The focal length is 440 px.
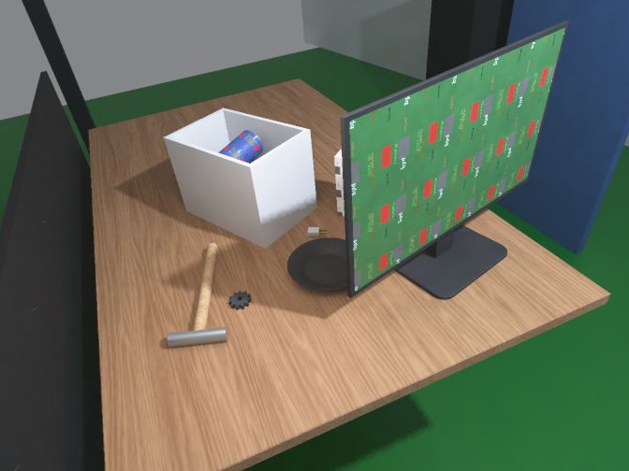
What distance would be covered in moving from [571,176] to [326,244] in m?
1.605

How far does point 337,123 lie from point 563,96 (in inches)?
44.33

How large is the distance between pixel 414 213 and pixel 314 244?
0.282 m

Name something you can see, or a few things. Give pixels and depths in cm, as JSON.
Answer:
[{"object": "monitor", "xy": [443, 165], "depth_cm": 77.7}, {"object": "plate", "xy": [319, 264], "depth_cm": 96.2}, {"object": "hammer", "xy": [202, 310], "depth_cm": 85.0}, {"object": "gear", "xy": [240, 300], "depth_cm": 88.6}]

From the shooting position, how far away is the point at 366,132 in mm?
613

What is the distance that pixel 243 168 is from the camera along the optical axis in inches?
35.74

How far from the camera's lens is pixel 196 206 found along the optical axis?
1.135 metres

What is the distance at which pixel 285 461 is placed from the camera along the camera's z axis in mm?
1495

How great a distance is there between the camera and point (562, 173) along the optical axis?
2.113 metres

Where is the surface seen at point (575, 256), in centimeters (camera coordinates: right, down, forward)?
(126.6, 10.2, 218.5)

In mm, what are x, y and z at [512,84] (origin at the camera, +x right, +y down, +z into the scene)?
(354, -271, 800)

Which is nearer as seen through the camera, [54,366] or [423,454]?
[54,366]

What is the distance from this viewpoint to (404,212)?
76.7 centimetres

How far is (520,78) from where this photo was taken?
808 millimetres

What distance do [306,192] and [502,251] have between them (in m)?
0.462

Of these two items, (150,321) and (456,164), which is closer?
(456,164)

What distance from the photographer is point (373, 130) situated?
2.036ft

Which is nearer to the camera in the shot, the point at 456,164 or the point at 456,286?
the point at 456,164
